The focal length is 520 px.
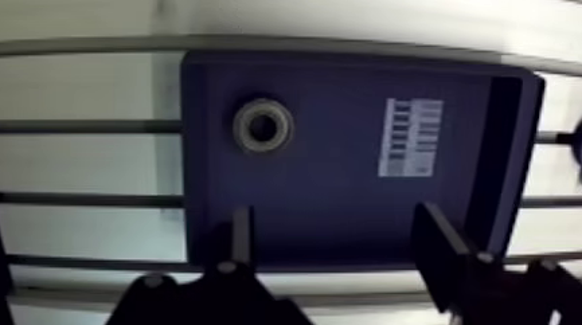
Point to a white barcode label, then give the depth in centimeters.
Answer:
(413, 138), 30.9 centimeters

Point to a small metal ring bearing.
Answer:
(264,124)

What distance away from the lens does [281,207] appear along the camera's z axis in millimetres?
318

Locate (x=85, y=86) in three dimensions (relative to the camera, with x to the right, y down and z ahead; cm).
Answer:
(-11.9, -4.5, 28.1)

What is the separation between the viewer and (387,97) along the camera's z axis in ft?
0.97

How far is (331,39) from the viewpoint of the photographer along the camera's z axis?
0.947 feet

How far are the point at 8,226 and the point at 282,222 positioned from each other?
18.6 centimetres

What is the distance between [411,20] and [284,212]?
0.14 meters

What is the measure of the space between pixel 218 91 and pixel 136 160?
2.66 inches

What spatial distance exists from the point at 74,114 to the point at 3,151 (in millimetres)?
57

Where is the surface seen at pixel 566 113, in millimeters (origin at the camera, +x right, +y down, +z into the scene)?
(193, -34, 322)

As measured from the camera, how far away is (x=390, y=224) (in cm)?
33.1

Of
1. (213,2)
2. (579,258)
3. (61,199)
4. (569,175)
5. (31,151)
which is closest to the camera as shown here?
(213,2)

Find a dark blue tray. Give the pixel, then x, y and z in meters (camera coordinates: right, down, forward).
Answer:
(351,203), at (0.038, 0.026, 0.322)

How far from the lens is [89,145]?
0.971 feet

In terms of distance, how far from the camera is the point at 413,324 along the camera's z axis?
1.187ft

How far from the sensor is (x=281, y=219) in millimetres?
321

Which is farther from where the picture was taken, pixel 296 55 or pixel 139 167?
pixel 139 167

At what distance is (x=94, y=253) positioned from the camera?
326 millimetres

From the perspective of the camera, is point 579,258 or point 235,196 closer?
point 235,196
